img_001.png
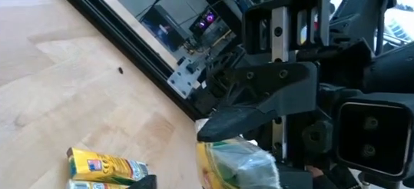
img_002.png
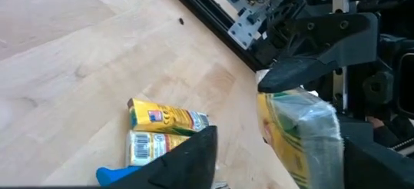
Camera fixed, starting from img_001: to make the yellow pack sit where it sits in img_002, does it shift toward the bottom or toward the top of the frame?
toward the top
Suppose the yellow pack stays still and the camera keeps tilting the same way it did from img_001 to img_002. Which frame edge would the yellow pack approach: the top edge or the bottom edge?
the top edge
